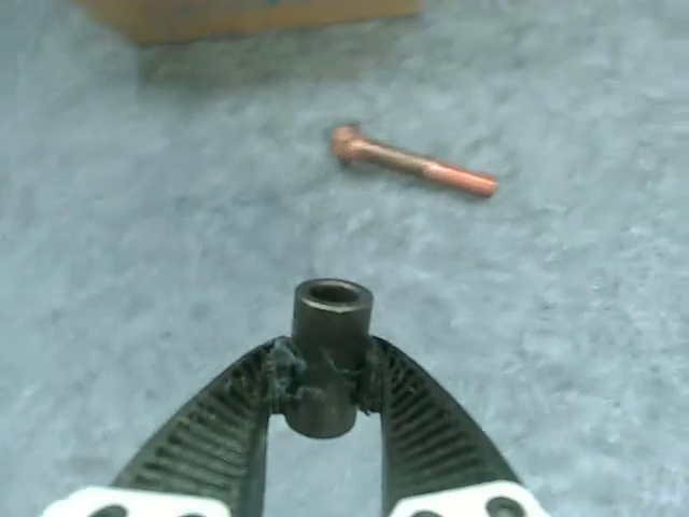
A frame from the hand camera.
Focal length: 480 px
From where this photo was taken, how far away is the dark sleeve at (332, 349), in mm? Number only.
107
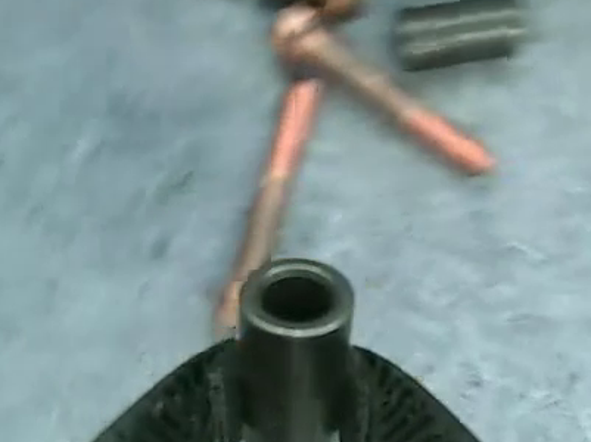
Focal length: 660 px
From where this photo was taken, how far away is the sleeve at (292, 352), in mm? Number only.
102
